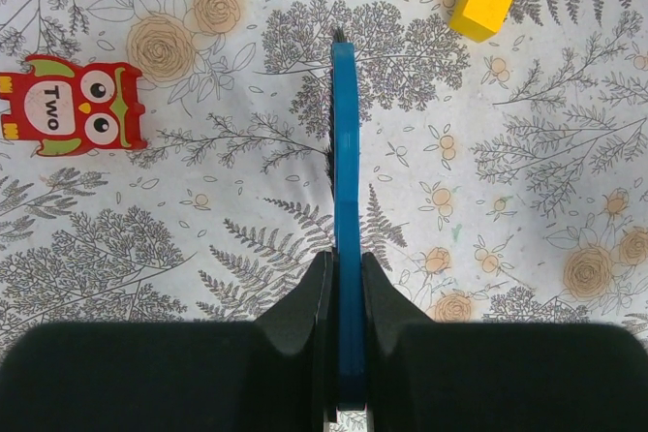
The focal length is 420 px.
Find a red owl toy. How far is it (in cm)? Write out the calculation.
Pixel: (77, 111)
Edge pixels: (67, 61), (74, 154)
Apparent span = sqrt((74 - 67)**2 + (154 - 61)**2) = 93 px
Physical span ~ 5.2 cm
Distance = focal length * physical span / apparent span = 420 * 5.2 / 93 = 23.5 cm
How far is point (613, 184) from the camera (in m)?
0.30
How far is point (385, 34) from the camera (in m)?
0.26
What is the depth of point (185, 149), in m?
0.26
